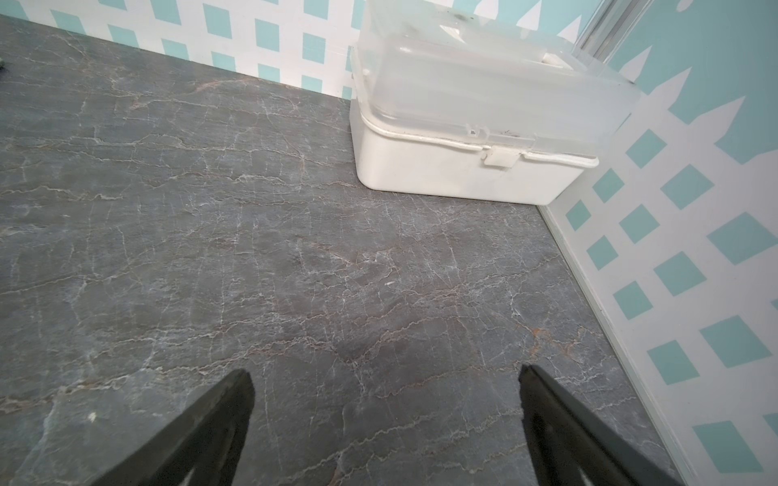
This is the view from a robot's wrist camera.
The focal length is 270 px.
### For a straight-on approach to the storage box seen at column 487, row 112, what lateral and vertical repositioning does the gripper need first in inches? A rough figure will do.
4 in to the right, then 3 in up

### Along the approach direction, how far must the gripper still advance to reach the storage box in inches? A rough figure will do.
8 in

